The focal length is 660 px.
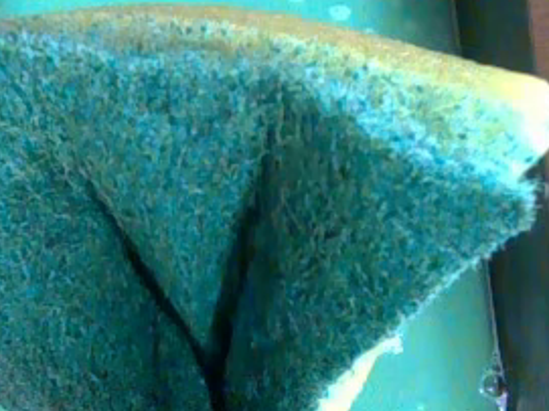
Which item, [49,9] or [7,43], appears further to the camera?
[49,9]

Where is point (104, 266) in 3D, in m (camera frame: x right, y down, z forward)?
(-0.018, 0.006, 0.066)

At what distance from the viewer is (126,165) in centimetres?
6.2

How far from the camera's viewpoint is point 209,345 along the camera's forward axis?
6.8 cm

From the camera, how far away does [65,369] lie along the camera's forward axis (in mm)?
67

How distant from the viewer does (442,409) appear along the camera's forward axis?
218 mm

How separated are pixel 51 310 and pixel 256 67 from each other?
3.2 cm

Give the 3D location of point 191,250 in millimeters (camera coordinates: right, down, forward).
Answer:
(-8, 4, 65)

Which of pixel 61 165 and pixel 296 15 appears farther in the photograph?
pixel 296 15

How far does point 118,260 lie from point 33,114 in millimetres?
17

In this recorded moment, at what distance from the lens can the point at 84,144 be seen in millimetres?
62

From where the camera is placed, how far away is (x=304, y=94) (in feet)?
0.20

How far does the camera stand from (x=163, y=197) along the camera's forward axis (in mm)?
63

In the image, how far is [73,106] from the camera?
0.201 ft

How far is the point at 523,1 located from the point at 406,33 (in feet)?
0.14

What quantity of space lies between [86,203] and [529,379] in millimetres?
176

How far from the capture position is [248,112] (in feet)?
0.20

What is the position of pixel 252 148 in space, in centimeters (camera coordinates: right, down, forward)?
(-0.2, -0.5, 6.3)

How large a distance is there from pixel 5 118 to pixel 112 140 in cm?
1.1

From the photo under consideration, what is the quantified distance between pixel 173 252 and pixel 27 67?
0.02 metres

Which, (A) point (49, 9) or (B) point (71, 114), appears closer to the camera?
(B) point (71, 114)
